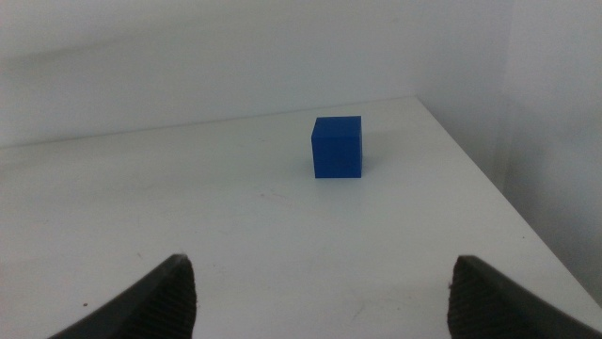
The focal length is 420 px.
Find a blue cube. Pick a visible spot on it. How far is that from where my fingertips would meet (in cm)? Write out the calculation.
Where the fingertips would meet: at (321, 286), depth ≈ 11.9 cm
Blue cube: at (336, 147), depth ≈ 43.1 cm
Ahead = object depth − fingertip depth = 43.1 − 11.9 = 31.2 cm
Right of the fingertips ≈ 3.5 cm
Down from the fingertips ≈ -5.7 cm
Total distance = √(ahead² + right² + down²) = √(31.2² + 3.5² + (-5.7)²) = 31.9 cm
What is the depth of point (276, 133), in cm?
58.1
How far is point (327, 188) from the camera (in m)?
0.440
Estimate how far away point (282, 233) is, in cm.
38.2
